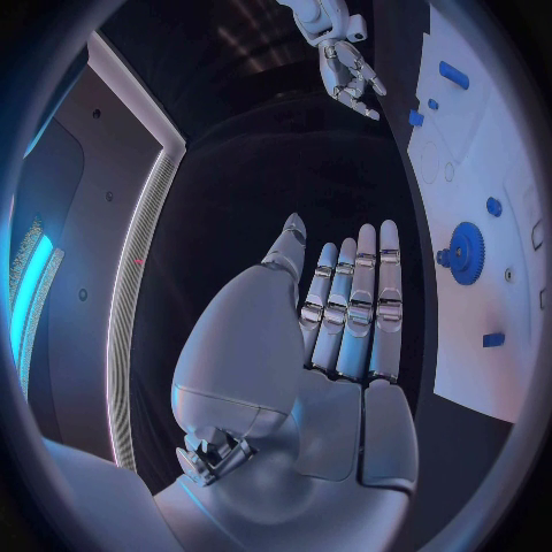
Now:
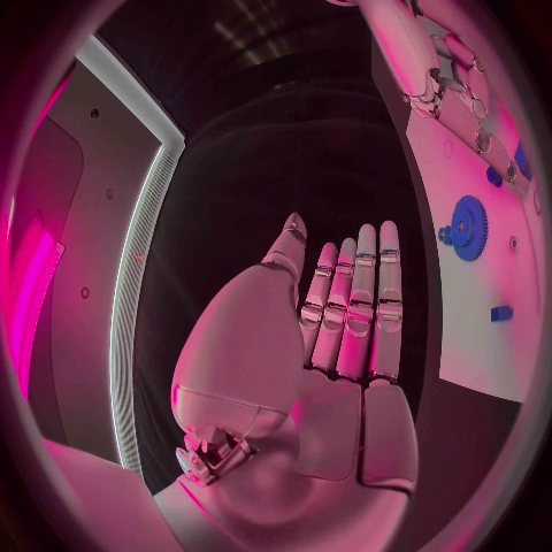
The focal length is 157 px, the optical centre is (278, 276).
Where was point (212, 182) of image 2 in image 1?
[212, 188]
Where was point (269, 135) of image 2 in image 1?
[270, 143]
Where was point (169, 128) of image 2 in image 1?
[170, 132]
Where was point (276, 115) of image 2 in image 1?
[277, 124]
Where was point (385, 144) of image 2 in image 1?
[384, 156]
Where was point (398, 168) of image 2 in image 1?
[396, 180]
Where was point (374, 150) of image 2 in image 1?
[373, 161]
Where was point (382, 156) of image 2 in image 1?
[381, 168]
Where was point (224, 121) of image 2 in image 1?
[226, 127]
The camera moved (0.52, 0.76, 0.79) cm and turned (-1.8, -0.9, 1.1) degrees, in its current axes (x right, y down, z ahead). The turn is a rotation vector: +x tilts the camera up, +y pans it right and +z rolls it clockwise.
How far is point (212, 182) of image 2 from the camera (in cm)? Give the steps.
Match in image 1: (212, 188)
Lens distortion: too large to triangulate
Estimated depth ≈ 80.9 cm
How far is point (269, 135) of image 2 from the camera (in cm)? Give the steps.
Match in image 1: (270, 143)
Lens distortion: too large to triangulate
Estimated depth ≈ 72.0 cm
